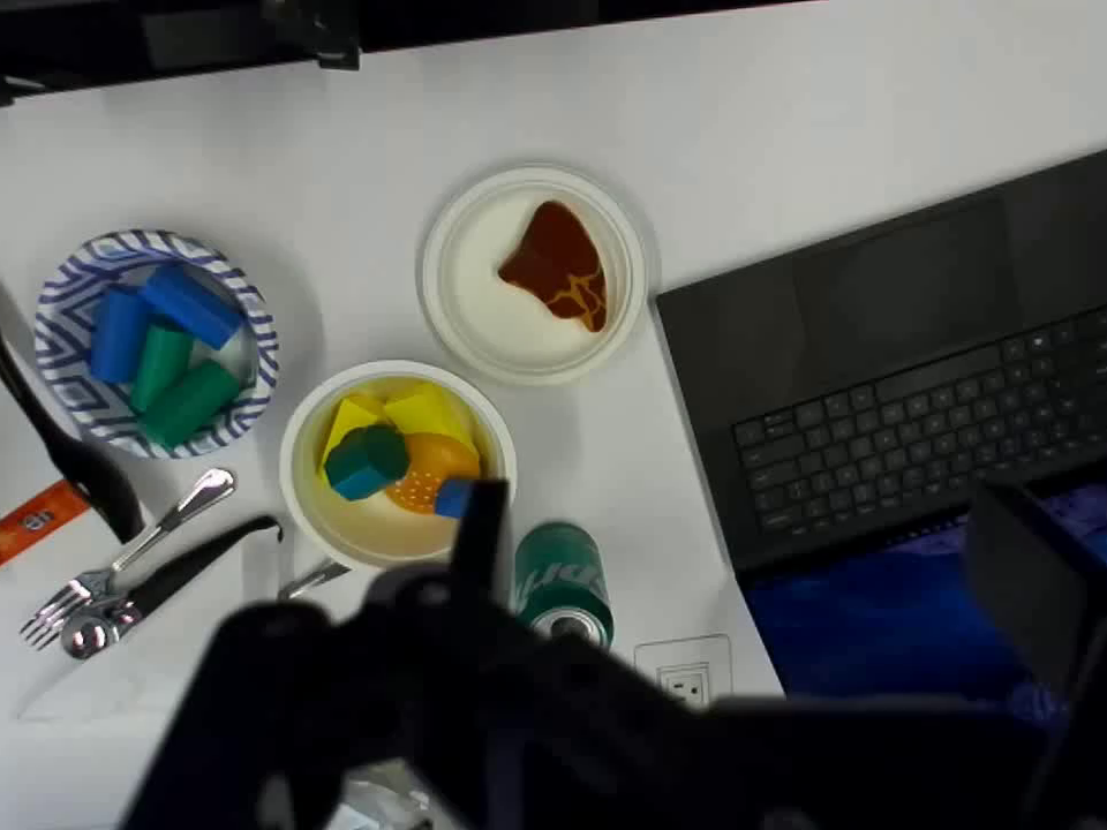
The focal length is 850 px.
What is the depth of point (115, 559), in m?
0.622
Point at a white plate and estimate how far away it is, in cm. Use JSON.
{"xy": [479, 304], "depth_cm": 59.3}
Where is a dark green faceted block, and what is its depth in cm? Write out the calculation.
Location: (366, 461)
Edge pixels: (328, 480), (403, 440)
Apparent size = √((403 − 328)² + (480 − 440)²) = 85 px
Physical size ≈ 5.6 cm
Depth = focal length × physical size / apparent size = 850 × 5.6 / 85 = 56.0 cm
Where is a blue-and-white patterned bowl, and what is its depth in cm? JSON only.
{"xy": [69, 277], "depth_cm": 52.6}
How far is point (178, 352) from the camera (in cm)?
55.7
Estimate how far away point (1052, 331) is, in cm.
63.0
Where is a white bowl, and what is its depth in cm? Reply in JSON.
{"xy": [329, 532], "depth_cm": 58.5}
